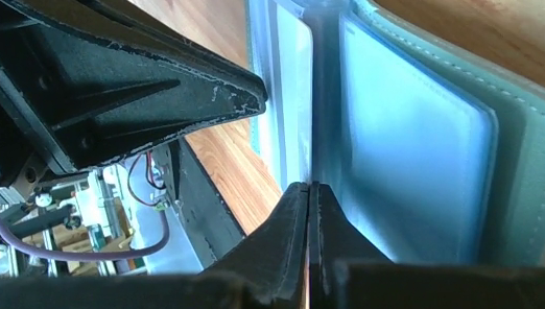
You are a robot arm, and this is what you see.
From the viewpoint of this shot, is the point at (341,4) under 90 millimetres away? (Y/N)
N.
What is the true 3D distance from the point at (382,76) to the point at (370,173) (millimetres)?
~32 millimetres.
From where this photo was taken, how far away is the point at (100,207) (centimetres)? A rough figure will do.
~144 centimetres.
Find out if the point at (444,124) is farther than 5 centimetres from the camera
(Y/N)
Y.
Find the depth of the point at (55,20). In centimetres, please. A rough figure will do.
~15 centimetres.
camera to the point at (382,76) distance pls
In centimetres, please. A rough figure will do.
~12 centimetres.
